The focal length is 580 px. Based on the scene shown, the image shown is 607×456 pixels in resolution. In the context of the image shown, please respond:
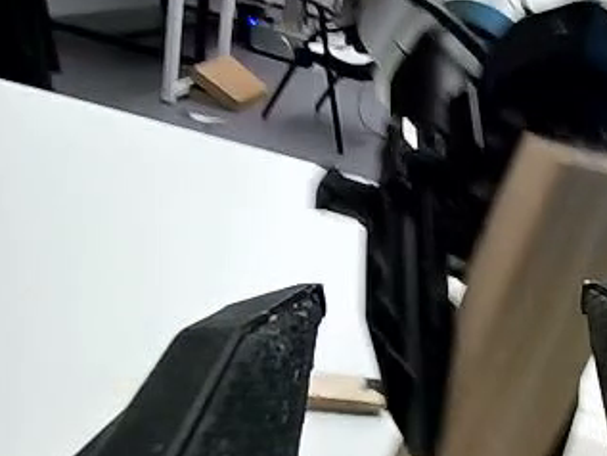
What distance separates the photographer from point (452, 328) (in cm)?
14.4

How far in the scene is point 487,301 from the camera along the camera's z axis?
14.1cm

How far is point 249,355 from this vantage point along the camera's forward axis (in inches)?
2.96

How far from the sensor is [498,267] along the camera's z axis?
14.0 cm

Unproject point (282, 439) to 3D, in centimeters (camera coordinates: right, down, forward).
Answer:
(-0.3, 3.0, 8.4)

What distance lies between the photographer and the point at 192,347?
7.4cm

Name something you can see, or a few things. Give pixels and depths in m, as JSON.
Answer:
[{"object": "raised leg", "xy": [544, 280], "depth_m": 0.138}]

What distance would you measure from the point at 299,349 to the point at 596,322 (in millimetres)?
48

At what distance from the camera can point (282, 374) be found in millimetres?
86

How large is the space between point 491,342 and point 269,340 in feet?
0.259

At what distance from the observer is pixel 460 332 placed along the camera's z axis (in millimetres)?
143

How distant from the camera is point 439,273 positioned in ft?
0.514

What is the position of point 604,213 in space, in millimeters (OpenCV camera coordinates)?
(75, -4, 135)
